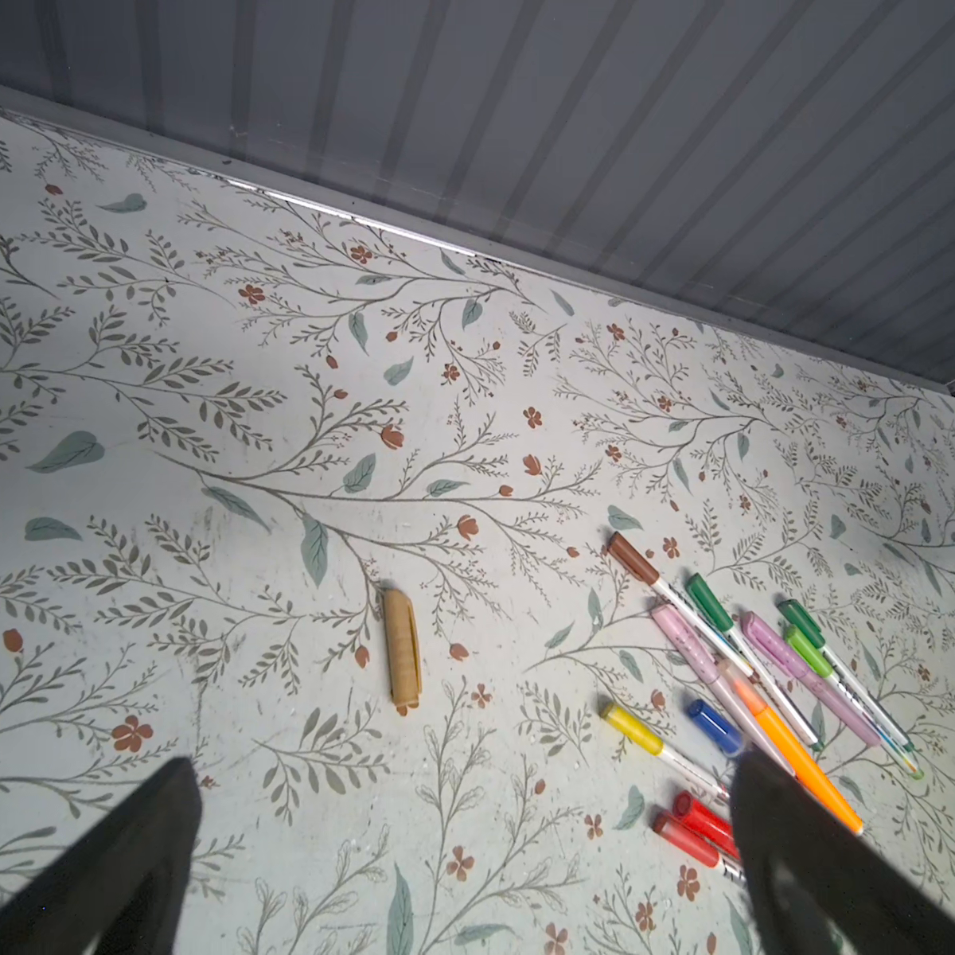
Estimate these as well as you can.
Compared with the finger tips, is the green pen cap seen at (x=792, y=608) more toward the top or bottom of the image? The green pen cap seen at (x=792, y=608) is nearer the top of the image than the finger tips.
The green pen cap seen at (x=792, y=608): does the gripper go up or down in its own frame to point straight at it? Go down.
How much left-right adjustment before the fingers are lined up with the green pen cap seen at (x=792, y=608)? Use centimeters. Should be 26.9 centimeters right.
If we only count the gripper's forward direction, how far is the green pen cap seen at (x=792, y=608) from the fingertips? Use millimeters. I'd say 275 millimeters.
